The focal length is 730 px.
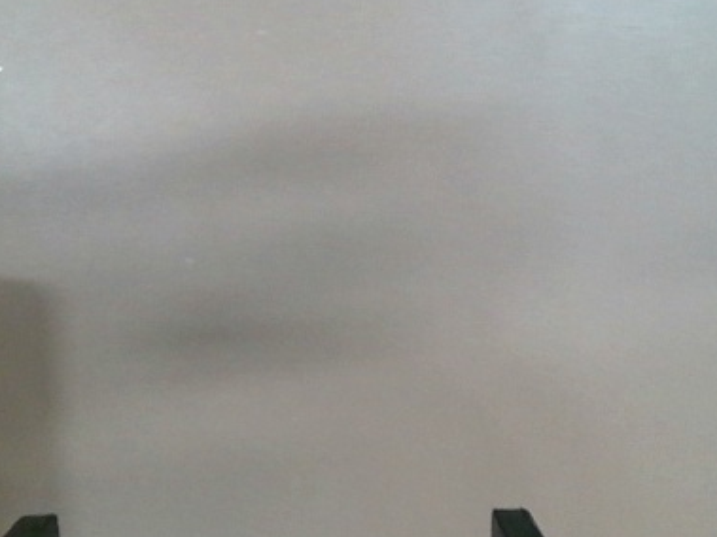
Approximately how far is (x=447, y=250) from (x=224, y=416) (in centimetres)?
16.6

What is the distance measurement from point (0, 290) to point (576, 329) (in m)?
0.333

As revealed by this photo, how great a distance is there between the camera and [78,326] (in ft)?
1.411

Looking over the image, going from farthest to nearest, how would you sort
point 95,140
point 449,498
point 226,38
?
point 449,498, point 95,140, point 226,38

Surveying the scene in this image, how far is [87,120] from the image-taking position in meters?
0.395

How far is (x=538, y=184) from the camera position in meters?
0.372

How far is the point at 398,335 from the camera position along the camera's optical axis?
40.4 centimetres

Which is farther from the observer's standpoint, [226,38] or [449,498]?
[449,498]

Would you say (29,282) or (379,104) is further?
(29,282)

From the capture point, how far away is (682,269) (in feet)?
1.227

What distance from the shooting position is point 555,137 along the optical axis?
365 mm

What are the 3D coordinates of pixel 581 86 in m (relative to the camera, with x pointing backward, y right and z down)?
(-0.357, 0.108, -0.088)

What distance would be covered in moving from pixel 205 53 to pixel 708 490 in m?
0.356

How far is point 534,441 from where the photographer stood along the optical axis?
410 millimetres

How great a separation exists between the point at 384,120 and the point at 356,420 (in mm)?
170

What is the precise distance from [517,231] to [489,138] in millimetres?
50

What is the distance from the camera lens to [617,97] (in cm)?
35.6

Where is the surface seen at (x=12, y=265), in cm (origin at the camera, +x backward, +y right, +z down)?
(-42.6, -20.6, -0.2)

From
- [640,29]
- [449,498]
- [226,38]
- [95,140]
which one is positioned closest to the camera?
[640,29]

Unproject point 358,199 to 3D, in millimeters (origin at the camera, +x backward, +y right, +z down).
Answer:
(-387, 0, -37)

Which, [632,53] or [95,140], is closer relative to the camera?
[632,53]

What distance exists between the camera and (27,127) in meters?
0.401

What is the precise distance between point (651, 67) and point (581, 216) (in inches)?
3.06
